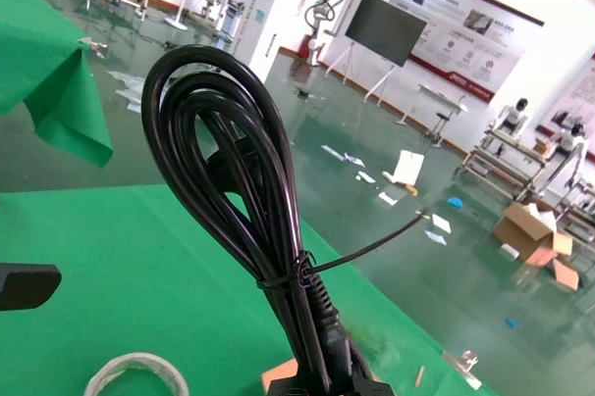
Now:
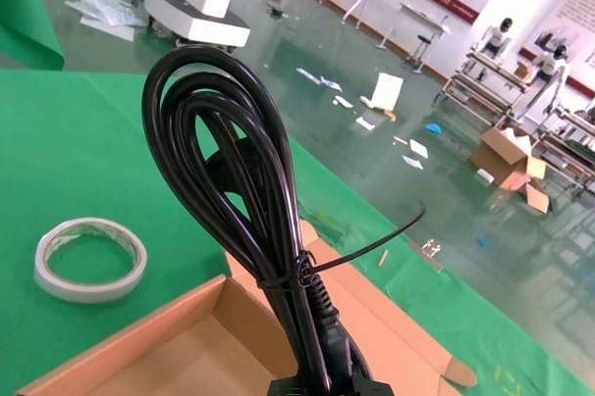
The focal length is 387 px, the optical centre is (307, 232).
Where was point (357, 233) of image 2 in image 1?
[393, 349]
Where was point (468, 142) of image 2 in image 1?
[490, 215]
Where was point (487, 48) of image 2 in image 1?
[504, 125]
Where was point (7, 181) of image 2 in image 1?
[61, 312]
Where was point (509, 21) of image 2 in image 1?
[524, 101]
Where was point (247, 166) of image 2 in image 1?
on the gripper
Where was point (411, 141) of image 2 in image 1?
[434, 216]
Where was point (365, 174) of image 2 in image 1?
[388, 250]
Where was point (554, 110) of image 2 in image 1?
[576, 184]
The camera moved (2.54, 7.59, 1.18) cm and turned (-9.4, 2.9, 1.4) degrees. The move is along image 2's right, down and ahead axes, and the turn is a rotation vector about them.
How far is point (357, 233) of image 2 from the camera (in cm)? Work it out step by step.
Same point in image 1: (393, 349)
Lens distortion: small
With the camera's turn undone = (393, 349) rotated by (9.4, -2.9, -1.4) degrees = (372, 280)
Parallax in y = 280 - 233 = 47 px
Pixels from centre = 280 - 232 = 48 px
Depth = (focal length * move down - pixels from centre * move ahead) / parallax = (387 * 7.59 - 48 * 1.18) / 47 = (2937.33 - 56.64) / 47 = 2880.69 / 47 = 61.3 cm
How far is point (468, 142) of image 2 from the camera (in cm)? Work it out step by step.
Same point in image 1: (490, 215)
Lens distortion: small
With the camera's turn undone = (490, 215) rotated by (9.4, -2.9, -1.4) degrees = (469, 147)
Parallax in y = 147 - 142 = 5 px, too small to triangulate
Depth by eye ~ 482.7 cm
